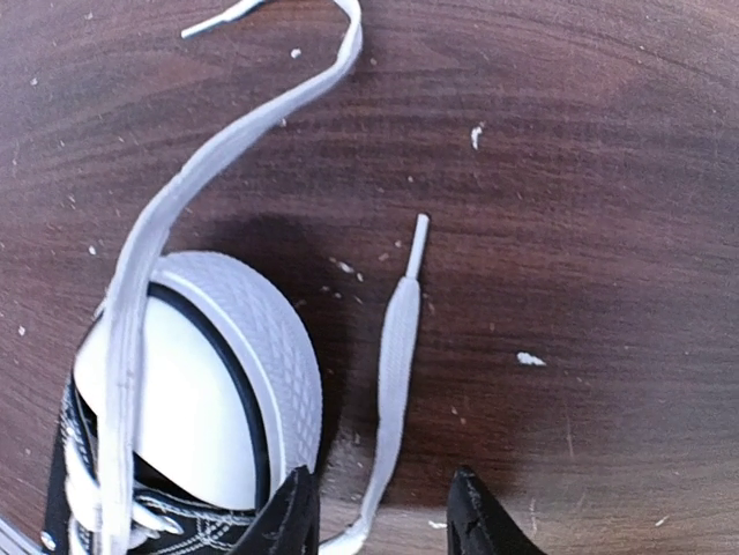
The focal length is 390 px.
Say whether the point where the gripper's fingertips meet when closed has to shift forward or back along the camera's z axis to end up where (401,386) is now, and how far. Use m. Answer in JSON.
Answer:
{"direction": "forward", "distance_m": 0.022}

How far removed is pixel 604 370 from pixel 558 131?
0.076m

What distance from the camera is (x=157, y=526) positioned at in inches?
3.41

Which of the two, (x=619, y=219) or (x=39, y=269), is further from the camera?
(x=39, y=269)

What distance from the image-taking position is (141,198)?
0.411 ft

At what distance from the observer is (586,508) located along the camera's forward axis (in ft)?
0.349

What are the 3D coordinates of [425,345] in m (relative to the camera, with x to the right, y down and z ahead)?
(0.015, 0.021, 0.113)

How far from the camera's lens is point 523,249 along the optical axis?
0.109m

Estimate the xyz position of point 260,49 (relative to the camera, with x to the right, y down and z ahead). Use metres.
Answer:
(-0.041, -0.079, 0.118)

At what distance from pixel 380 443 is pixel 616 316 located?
8.4 cm

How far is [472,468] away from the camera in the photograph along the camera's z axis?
11.2 cm

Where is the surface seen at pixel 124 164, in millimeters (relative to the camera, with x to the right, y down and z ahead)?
(-97, -43, 126)

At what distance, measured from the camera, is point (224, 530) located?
0.089m

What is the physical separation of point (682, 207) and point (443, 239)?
0.084 metres

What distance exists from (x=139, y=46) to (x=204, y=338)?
0.135m

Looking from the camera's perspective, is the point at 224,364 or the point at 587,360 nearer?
the point at 224,364

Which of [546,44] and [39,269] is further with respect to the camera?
[39,269]

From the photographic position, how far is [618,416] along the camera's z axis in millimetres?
105

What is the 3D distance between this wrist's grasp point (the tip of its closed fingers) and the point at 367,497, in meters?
0.031

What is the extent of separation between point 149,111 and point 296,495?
0.140m

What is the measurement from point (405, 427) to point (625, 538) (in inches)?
3.97

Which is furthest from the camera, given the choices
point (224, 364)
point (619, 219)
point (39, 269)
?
point (39, 269)

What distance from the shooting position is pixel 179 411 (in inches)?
3.25

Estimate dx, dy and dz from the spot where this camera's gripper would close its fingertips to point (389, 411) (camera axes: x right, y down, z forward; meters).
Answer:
(0.003, -0.013, 0.023)

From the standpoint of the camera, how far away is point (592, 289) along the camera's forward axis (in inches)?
4.18

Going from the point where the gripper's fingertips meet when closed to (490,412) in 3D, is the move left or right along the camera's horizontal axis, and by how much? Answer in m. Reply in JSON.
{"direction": "right", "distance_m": 0.033}

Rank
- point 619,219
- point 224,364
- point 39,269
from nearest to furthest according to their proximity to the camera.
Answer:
point 224,364, point 619,219, point 39,269
